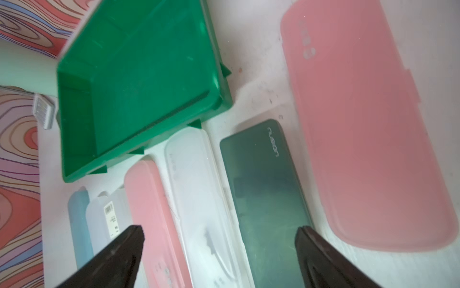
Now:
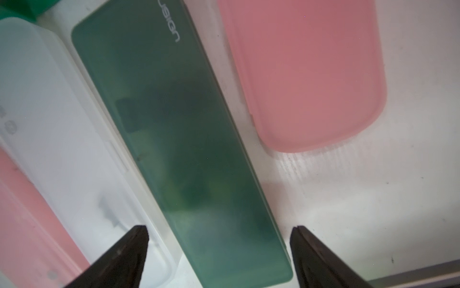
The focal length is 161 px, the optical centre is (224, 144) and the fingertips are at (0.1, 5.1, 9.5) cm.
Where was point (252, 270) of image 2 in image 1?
out of view
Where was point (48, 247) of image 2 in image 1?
[171, 251]
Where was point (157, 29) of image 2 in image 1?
[265, 148]
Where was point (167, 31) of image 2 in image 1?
[271, 150]
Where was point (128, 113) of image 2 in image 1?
[241, 188]
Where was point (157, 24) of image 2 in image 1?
[266, 146]
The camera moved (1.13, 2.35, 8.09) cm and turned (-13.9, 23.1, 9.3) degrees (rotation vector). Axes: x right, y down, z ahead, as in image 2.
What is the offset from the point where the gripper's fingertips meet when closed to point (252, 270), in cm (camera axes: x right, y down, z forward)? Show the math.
In image 1: out of view, so can't triangulate
Depth by eye ≈ 12.3 cm
Right of the camera ≈ 2.1 cm
Down from the camera ≈ 9.0 cm
From the fingertips = (right, down, depth) − fingertips = (2.1, 9.0, 12.3) − (0.1, 5.1, 9.5) = (2.0, 3.9, 2.8) cm
If I closed now, would that point be between the fingertips? no
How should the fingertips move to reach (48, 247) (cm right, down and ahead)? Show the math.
In image 1: (171, 251)
Lens distortion: small
With the camera's turn undone = (171, 251) rotated by (13.9, -23.1, -9.3) degrees = (116, 230)
Shift in x = 116 − 48 = 68 px
Pixels from centre = 116 − 224 = -108 px
Depth = (focal length × move right − pixels from centre × move ahead) / shift = (161 × 1.13 − (-108) × 8.09) / 68 = (181.93 − (-873.72)) / 68 = 1055.65 / 68 = 15.5 cm
Right of the camera ≈ -17.0 cm
Down from the camera ≈ 9.3 cm
From the fingertips = (right, down, depth) − fingertips = (-17.0, 9.3, 15.5) − (0.1, 5.1, 9.5) = (-17.1, 4.2, 6.0) cm
If I closed now, would that point be between the fingertips? no
